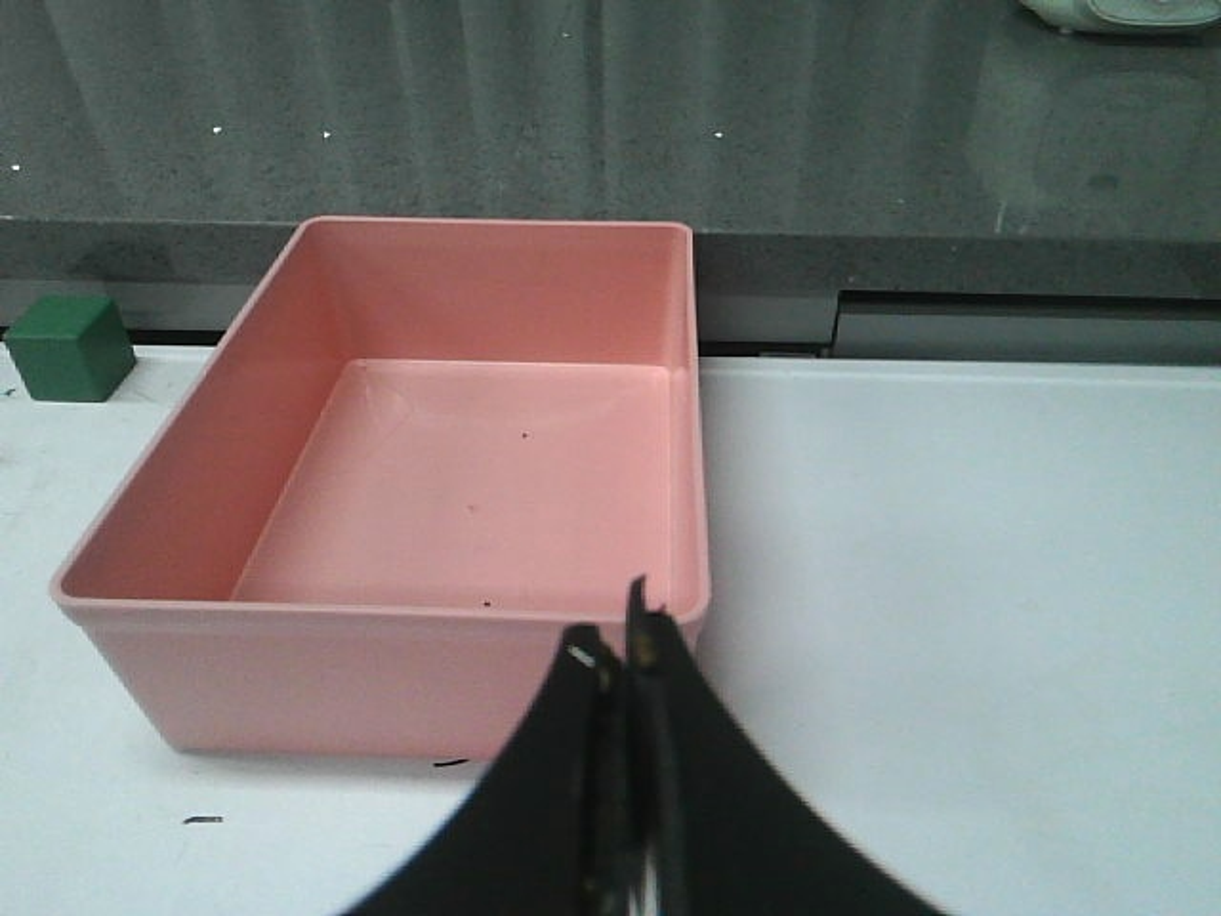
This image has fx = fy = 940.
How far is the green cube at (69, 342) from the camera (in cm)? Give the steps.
Real size ≈ 6.6 cm
Opposite edges: (69, 296), (69, 399)
Size in the image = 399 - 296 = 103 px
Depth = focal length × real size / size in the image = 940 × 6.6 / 103 = 60.2 cm
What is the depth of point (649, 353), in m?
0.62
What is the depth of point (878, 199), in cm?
62.4
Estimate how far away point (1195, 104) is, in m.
0.77
